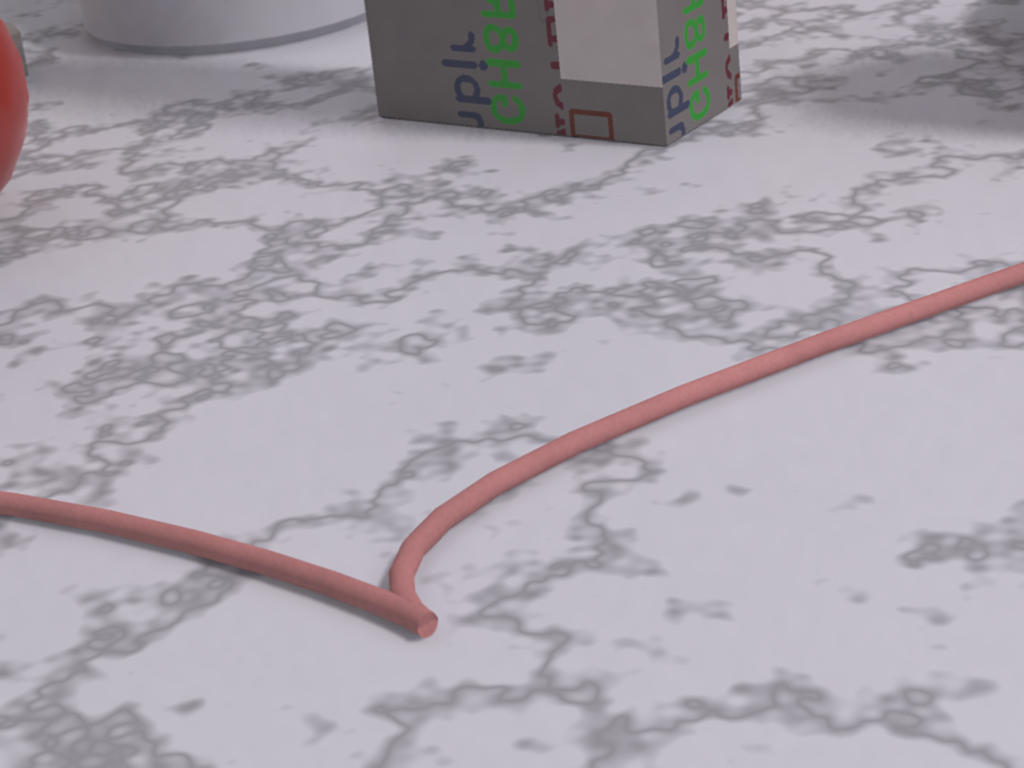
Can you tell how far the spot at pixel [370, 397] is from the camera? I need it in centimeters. Roughly 43.8 centimeters.
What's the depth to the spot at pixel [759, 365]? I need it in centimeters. Roughly 42.5 centimeters.
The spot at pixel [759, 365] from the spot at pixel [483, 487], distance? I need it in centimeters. Roughly 6.7 centimeters.
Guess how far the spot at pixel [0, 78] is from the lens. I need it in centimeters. Roughly 52.5 centimeters.
